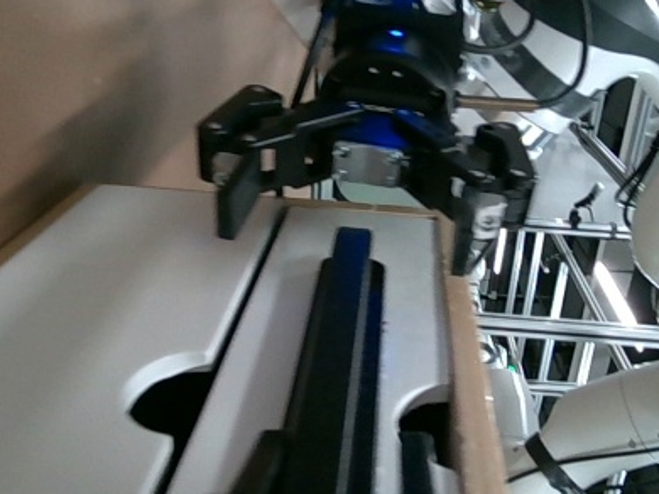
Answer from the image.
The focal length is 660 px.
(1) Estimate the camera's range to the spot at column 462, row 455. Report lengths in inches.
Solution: About 7.8 inches.
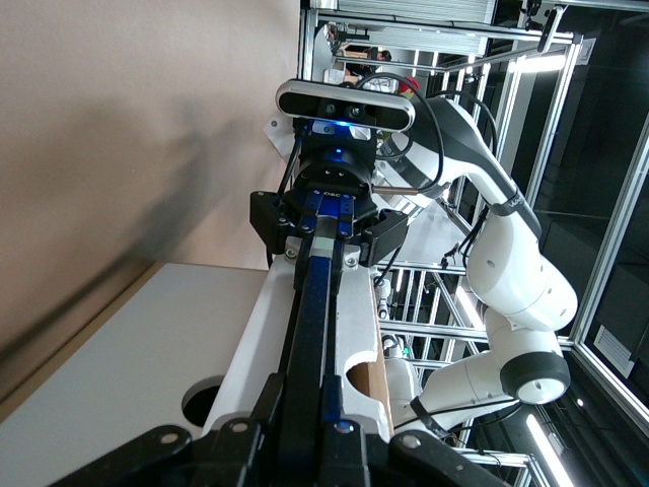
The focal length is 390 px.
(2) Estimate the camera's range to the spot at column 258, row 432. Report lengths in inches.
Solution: About 4.5 inches.
